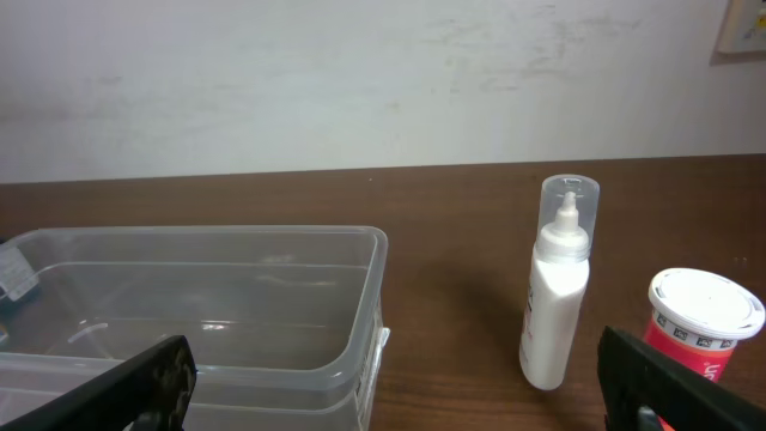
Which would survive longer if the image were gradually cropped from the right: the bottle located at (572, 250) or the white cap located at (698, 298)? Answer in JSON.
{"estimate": "the bottle"}

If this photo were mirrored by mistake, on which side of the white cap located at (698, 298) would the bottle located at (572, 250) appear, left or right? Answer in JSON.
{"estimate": "right"}

